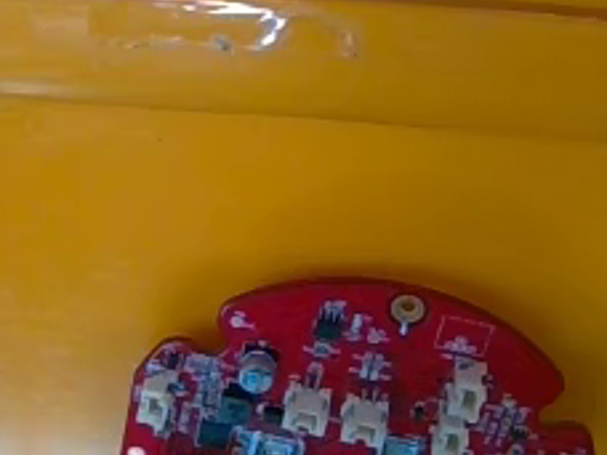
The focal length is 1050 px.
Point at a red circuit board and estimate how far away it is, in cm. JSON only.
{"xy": [177, 403], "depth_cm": 20.0}
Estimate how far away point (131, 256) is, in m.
0.201
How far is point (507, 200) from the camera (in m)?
0.198
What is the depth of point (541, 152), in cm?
19.4
